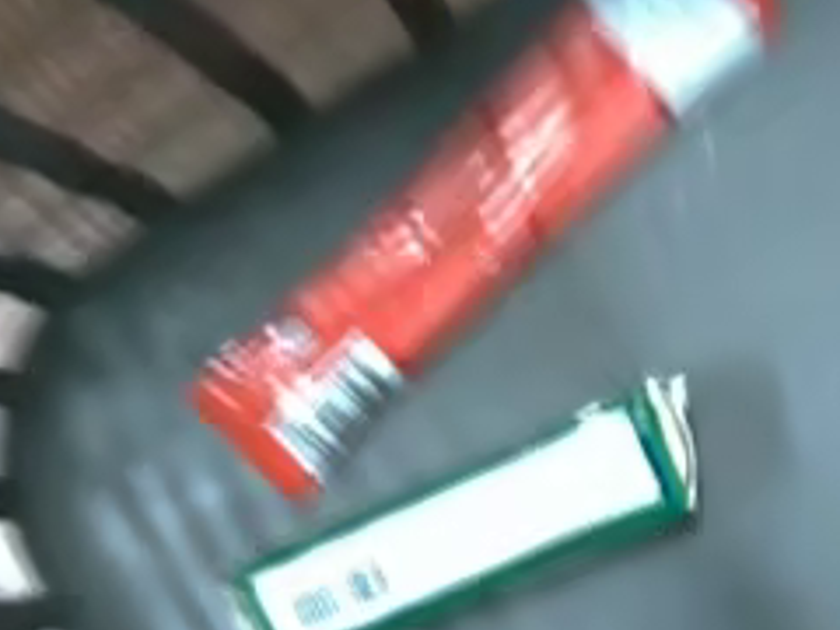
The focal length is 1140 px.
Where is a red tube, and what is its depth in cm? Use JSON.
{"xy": [491, 197], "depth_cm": 24.5}
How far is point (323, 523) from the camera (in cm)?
26.4
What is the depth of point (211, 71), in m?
0.215
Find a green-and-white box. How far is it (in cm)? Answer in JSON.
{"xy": [470, 523], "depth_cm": 22.7}
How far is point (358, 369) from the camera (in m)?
0.250
